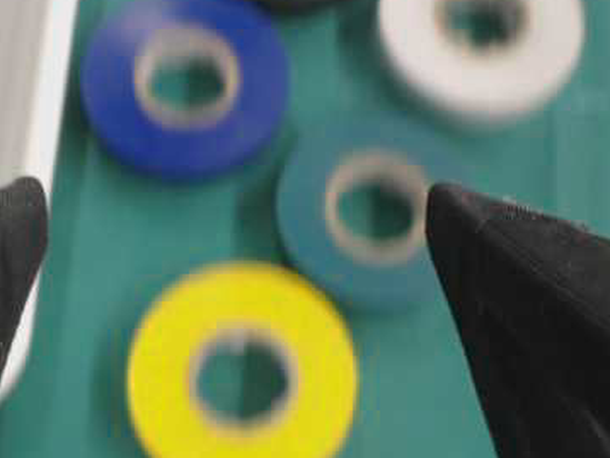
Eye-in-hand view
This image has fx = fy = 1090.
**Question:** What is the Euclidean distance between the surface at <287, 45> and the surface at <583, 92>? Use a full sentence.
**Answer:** The 3D distance between the surface at <287, 45> and the surface at <583, 92> comes to 111 mm.

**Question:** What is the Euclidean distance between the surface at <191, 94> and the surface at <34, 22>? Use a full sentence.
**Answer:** The 3D distance between the surface at <191, 94> and the surface at <34, 22> comes to 63 mm.

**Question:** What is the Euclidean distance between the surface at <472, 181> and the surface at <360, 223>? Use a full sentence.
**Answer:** The 3D distance between the surface at <472, 181> and the surface at <360, 223> comes to 41 mm.

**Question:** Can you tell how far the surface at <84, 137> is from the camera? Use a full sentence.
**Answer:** From where the picture was taken, the surface at <84, 137> is about 379 mm away.

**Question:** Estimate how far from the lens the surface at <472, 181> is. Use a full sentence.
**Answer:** The surface at <472, 181> has a depth from the camera of 376 mm.

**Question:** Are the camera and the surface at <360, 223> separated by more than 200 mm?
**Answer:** yes

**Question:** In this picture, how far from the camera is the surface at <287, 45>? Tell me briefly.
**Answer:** The scene depth at the surface at <287, 45> is 414 mm.

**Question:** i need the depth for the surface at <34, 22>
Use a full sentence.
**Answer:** From where the picture was taken, the surface at <34, 22> is about 368 mm away.

